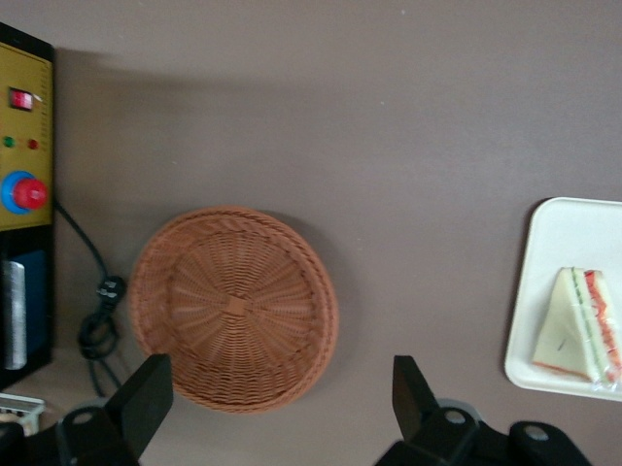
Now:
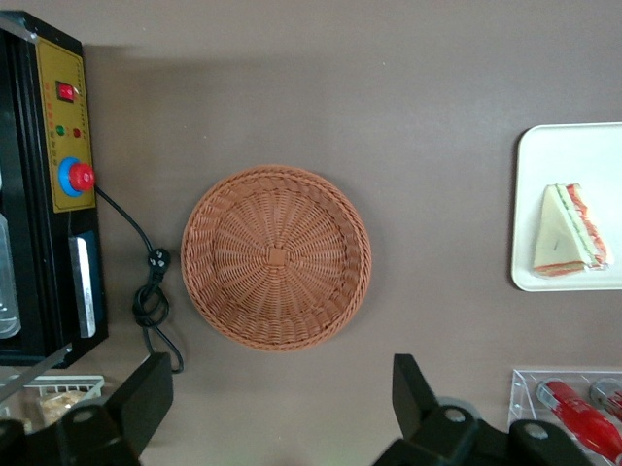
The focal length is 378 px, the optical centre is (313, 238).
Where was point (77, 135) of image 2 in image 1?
[33, 147]
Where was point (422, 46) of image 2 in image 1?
[429, 87]
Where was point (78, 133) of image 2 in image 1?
[34, 145]
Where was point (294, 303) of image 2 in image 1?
[251, 358]
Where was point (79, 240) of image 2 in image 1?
[14, 264]
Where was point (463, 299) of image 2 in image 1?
[444, 383]
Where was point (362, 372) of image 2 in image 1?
[320, 444]
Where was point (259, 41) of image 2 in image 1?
[244, 63]
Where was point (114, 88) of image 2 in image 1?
[84, 98]
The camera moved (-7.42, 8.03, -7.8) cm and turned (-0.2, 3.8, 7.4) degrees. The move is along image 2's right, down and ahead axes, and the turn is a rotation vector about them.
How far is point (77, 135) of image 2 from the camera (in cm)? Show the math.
In image 1: (33, 147)
Lens distortion: small
With the camera's turn undone = (33, 147) rotated by (0.2, -3.8, -7.4) degrees = (-18, 181)
Disparity in x = -18 - 77 = -95 px
Pixels from centre = -18 - 313 = -331 px
Depth = (focal length * move right - pixels from centre * move ahead) / disparity = (378 * (-7.42) - (-331) * (-7.8)) / (-95) = (-2804.76 - 2581.8) / (-95) = -5386.56 / (-95) = 56.7 cm
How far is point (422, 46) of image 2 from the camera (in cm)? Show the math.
In image 1: (429, 87)
Lens distortion: small
With the camera's turn undone = (429, 87) rotated by (0.2, -3.8, -7.4) degrees = (382, 76)
Disparity in x = 382 - 422 = -40 px
Pixels from centre = 382 - 313 = 69 px
Depth = (focal length * move right - pixels from centre * move ahead) / disparity = (378 * (-7.42) - 69 * (-7.8)) / (-40) = (-2804.76 - (-538.2)) / (-40) = -2266.56 / (-40) = 56.7 cm
